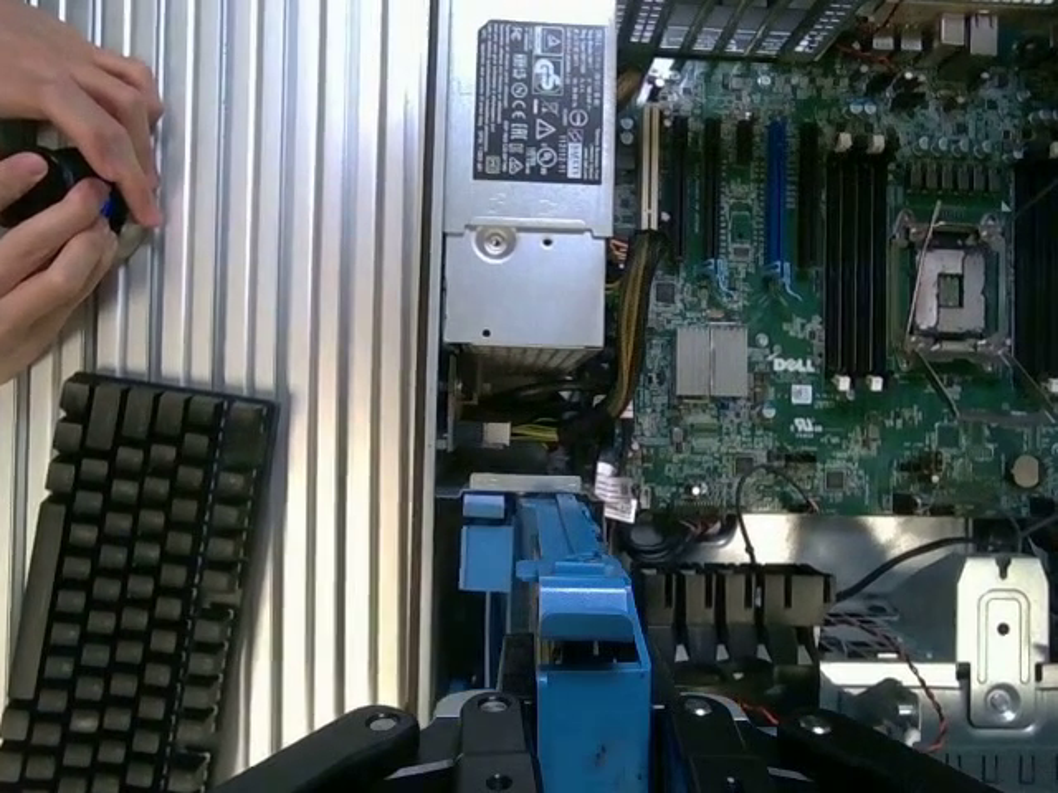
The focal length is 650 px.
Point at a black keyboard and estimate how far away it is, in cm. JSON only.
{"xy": [159, 470], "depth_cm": 37.5}
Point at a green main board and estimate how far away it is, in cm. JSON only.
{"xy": [696, 445], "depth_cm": 39.7}
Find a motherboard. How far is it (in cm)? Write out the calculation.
Pixel: (853, 334)
Edges: (837, 56), (837, 512)
Span in the image = 512 − 56 = 456 px
Physical span ≈ 28.7 cm
Distance from the camera = focal length × physical span ÷ span in the image = 650 × 28.7 ÷ 456 = 40.9 cm
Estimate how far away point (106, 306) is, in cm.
40.8
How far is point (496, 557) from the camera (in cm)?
25.7
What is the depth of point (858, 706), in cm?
30.0
